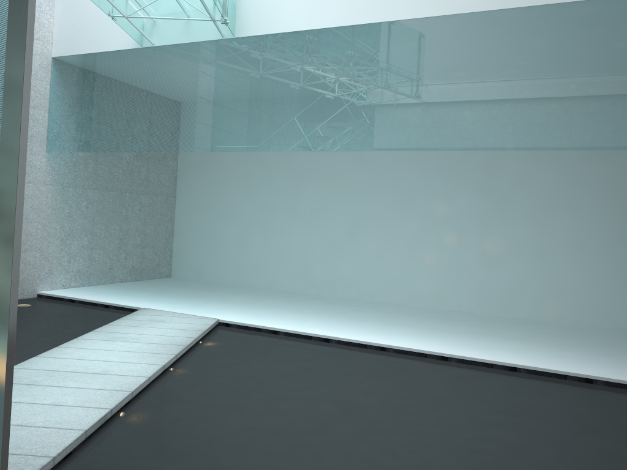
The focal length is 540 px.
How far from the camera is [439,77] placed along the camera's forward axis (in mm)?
4289

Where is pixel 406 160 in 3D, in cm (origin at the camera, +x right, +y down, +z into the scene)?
(115, -69, 673)

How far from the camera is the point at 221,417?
2759 millimetres

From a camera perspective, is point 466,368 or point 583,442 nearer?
point 583,442

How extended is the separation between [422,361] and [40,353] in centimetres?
277

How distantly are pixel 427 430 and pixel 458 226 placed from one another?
157 inches

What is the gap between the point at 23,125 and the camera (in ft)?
5.79

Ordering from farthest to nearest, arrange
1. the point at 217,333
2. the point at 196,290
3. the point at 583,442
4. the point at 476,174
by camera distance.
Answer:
the point at 196,290 → the point at 476,174 → the point at 217,333 → the point at 583,442

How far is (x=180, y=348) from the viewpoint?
3.89 meters

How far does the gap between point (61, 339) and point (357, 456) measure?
2800 millimetres

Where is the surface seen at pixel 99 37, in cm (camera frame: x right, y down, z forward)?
(-230, -192, 582)

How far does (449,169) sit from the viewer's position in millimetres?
6507

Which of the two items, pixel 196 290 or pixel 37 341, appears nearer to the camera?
pixel 37 341

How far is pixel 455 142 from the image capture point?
13.9 feet

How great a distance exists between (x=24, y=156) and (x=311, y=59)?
11.0ft

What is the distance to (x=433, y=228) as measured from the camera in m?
6.56

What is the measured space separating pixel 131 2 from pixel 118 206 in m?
2.88

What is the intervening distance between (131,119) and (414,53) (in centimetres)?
298

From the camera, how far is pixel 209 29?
17.1 feet

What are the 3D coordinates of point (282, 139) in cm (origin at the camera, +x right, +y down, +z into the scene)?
(-28, -69, 486)

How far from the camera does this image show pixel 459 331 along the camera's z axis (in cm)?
513

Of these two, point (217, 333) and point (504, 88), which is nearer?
point (504, 88)

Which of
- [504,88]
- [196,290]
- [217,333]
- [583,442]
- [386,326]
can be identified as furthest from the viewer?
[196,290]
